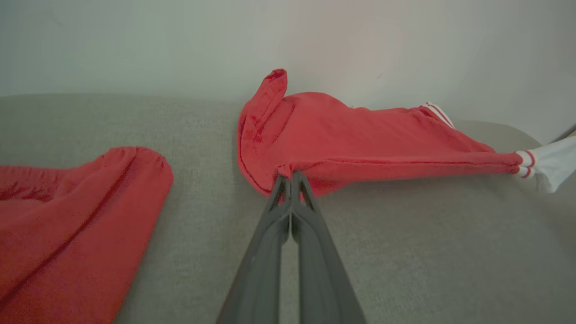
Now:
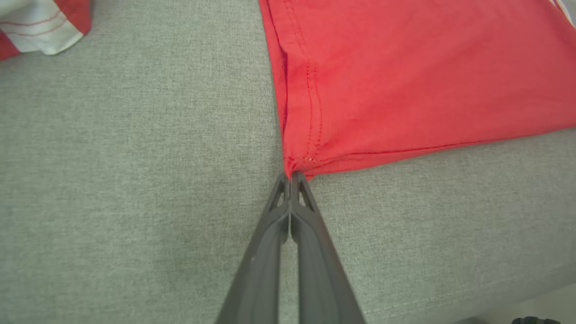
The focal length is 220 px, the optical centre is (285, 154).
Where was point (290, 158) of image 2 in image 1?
moved
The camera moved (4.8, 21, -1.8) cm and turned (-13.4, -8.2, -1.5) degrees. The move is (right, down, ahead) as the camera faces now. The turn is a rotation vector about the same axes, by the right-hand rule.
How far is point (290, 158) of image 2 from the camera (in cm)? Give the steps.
Match in image 1: it moved, so can't triangulate
Depth ≈ 11.0 cm
